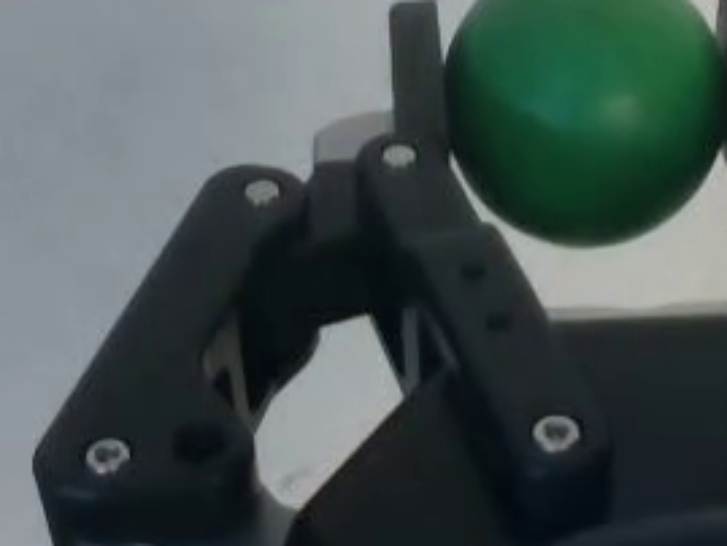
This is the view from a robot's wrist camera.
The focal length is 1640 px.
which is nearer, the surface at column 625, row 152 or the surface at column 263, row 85 surface at column 625, row 152
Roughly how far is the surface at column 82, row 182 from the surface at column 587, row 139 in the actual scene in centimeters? 30.6
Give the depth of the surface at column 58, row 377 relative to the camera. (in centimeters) 53.6
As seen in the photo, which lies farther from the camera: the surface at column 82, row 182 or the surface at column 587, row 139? surface at column 82, row 182
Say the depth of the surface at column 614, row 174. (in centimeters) 19.8
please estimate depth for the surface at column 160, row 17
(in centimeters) 44.3
